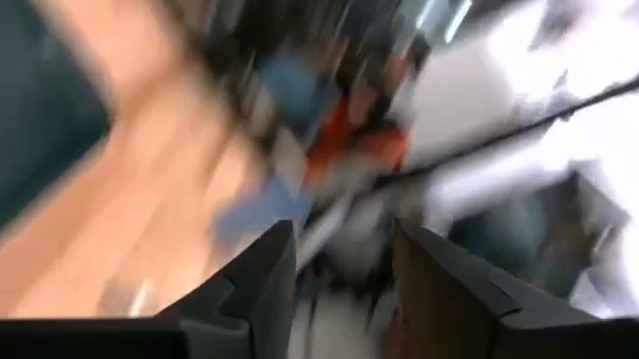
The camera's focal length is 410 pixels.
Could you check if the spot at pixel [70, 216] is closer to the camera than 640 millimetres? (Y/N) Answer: Y
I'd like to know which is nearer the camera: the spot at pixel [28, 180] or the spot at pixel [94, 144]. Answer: In this photo, of the spot at pixel [28, 180] and the spot at pixel [94, 144], the one closer to the camera is the spot at pixel [28, 180].
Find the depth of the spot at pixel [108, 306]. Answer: The camera is separated from the spot at pixel [108, 306] by 332 millimetres.
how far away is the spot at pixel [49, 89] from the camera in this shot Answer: The spot at pixel [49, 89] sits 347 millimetres from the camera.
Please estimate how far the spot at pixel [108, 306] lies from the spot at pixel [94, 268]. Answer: In the real scene, the spot at pixel [108, 306] and the spot at pixel [94, 268] are separated by 33 millimetres, point to point.
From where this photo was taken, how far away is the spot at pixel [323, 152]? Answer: In camera coordinates, the spot at pixel [323, 152] has a depth of 791 millimetres.
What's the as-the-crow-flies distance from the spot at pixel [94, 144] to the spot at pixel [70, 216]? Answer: From the spot at pixel [94, 144] to the spot at pixel [70, 216] it is 79 millimetres.
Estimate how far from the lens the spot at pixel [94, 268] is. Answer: The camera's distance to the spot at pixel [94, 268] comes out to 331 millimetres.
